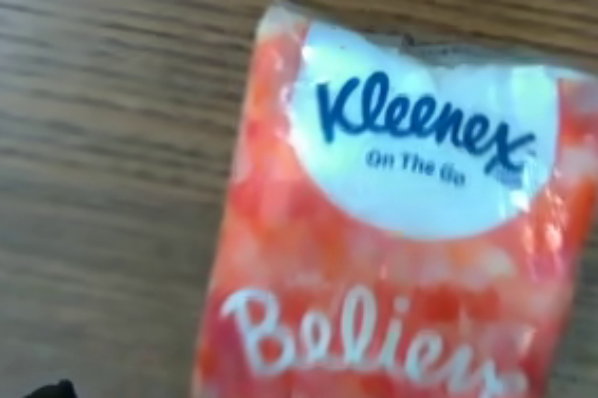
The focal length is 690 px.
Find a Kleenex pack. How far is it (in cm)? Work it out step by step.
Pixel: (402, 267)
Opposite edges: (219, 240), (565, 318)
Apparent span = sqrt((565 - 219)^2 + (318 - 240)^2) = 355 px
Actual span: about 5.0 cm
Depth = focal length * actual span / apparent span = 690 * 5.0 / 355 = 9.7 cm
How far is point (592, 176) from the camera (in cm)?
9.6
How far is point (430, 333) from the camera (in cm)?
9.5
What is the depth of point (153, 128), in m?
0.12
